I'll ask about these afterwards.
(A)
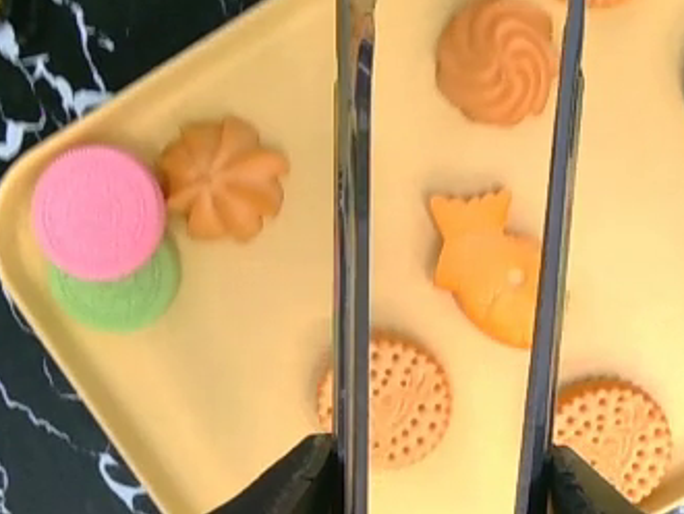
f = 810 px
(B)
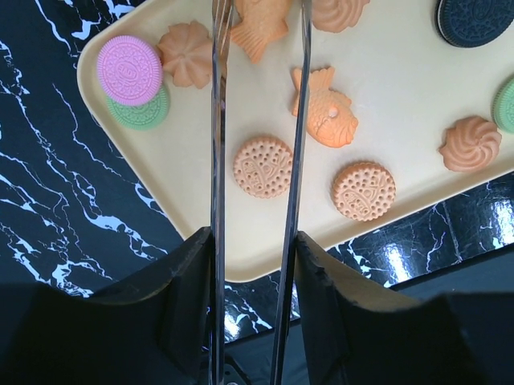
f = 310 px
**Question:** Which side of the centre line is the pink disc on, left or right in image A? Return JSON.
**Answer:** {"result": "left"}

